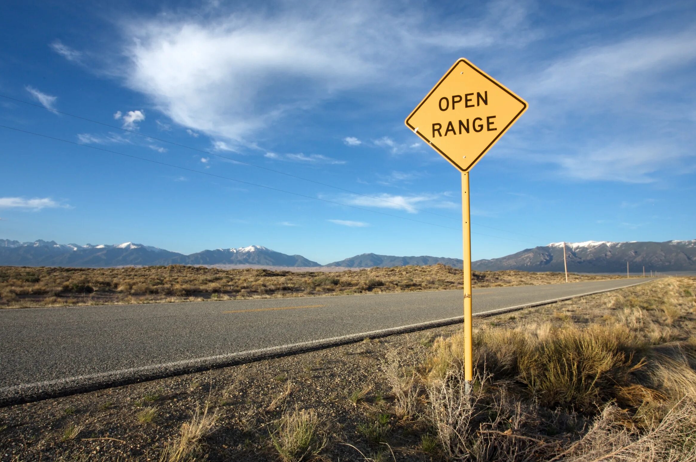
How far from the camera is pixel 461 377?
13.9 feet

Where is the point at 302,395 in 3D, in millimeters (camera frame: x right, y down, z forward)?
(-443, 1595, 4106)

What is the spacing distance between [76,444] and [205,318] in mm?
6271

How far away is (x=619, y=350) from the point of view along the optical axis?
6031 mm

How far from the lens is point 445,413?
3499mm

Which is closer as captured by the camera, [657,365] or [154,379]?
[154,379]

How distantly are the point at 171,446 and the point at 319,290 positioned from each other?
20591 millimetres

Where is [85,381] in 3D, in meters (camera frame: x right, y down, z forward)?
(-2.61, 1.50, 4.12)

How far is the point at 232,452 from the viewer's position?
2.88 meters

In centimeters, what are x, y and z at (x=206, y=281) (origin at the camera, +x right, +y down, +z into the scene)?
(-874, 313, 2584)

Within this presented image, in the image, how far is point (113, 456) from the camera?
2.64 metres

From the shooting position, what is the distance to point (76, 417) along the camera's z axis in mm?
3230

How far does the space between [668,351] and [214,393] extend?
24.8 feet

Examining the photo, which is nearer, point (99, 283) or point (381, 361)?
point (381, 361)

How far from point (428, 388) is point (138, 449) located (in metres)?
2.58

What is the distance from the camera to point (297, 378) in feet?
15.2

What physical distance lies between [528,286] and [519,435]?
35999 mm

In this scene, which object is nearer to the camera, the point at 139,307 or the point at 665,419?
the point at 665,419

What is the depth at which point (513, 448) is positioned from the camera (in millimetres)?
3115

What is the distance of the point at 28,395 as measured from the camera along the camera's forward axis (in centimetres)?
361

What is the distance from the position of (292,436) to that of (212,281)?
2433 cm

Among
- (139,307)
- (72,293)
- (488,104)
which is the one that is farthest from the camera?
(72,293)

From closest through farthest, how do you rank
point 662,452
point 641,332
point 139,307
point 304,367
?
point 662,452 → point 304,367 → point 641,332 → point 139,307
